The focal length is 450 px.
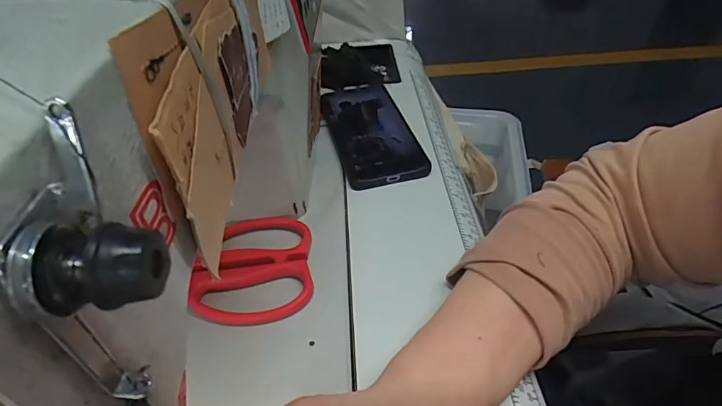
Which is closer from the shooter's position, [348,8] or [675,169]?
[675,169]

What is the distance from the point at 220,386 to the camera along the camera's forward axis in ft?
0.890

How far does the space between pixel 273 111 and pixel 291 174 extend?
0.062 metres

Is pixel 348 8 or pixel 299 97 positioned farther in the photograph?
pixel 348 8

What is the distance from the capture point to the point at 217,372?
0.277m

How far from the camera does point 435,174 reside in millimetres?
417

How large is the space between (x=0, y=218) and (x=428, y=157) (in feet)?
1.267

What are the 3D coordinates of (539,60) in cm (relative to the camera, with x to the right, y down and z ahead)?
(86.0, -68.9, 217.7)

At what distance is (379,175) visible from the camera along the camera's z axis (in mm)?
405

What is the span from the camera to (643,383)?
394 mm

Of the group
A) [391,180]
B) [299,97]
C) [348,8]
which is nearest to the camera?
[299,97]

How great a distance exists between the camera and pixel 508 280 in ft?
0.866

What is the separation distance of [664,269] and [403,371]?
18.0 cm

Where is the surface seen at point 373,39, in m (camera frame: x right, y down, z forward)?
(0.018, -0.235, 0.647)

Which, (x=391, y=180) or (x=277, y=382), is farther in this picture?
(x=391, y=180)

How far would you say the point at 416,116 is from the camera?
1.604 ft

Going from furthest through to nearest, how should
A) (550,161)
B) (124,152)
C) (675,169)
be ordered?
1. (550,161)
2. (675,169)
3. (124,152)

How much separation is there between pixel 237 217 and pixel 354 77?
26.3 centimetres

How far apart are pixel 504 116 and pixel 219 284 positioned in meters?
1.026

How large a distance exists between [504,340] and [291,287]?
160mm

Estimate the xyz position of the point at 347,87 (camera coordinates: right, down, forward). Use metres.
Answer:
(-0.016, -0.137, 0.534)

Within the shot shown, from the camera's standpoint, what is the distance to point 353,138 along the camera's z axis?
44.7cm

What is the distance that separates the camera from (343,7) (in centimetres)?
62.3
